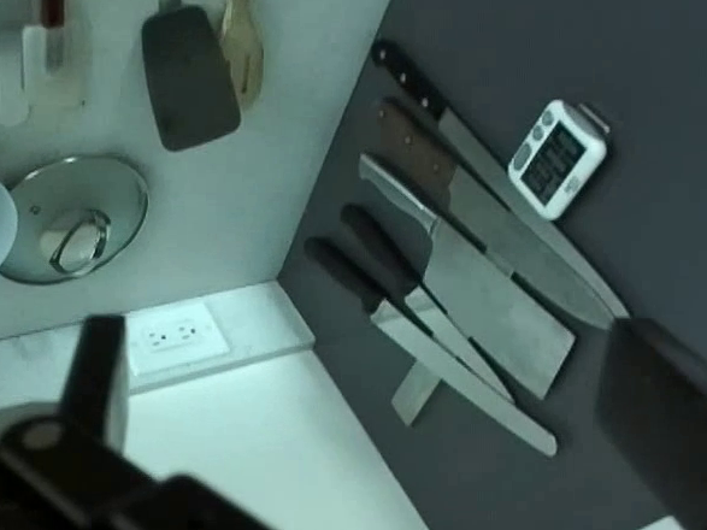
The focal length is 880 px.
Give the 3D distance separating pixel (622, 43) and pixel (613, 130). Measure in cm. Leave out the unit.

6.3

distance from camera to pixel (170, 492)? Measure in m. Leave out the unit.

0.095

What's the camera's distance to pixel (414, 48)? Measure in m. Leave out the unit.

0.840

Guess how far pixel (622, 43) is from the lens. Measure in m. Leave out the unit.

0.674

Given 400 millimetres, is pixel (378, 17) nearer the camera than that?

no

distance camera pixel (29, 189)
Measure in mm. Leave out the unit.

770

